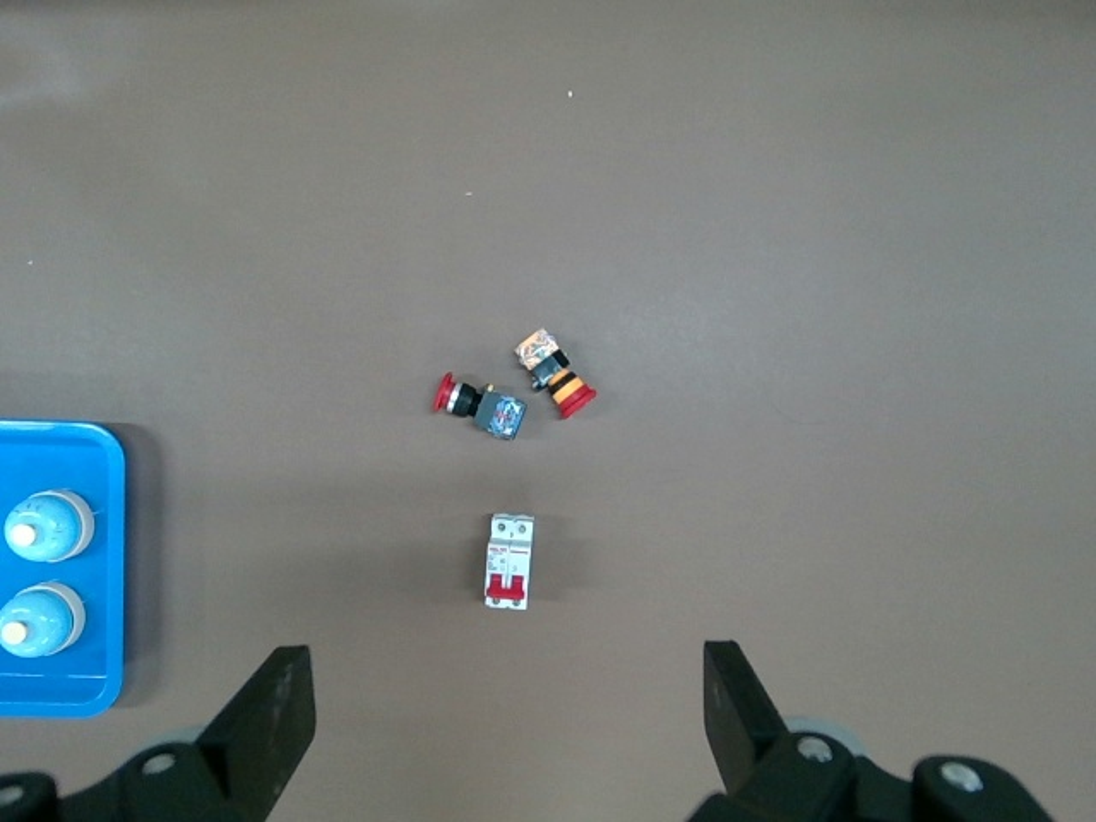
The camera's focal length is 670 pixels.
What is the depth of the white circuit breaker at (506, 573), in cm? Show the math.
True span ~ 7.6 cm
Edge pixels: (504, 607), (512, 515)
Apparent span = sqrt((512 - 504)**2 + (607 - 515)**2) = 92 px
Distance = focal length * true span / apparent span = 670 * 7.6 / 92 = 55.3 cm
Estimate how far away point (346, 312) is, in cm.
59.9
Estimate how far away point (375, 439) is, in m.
0.60
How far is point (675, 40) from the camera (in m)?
0.59
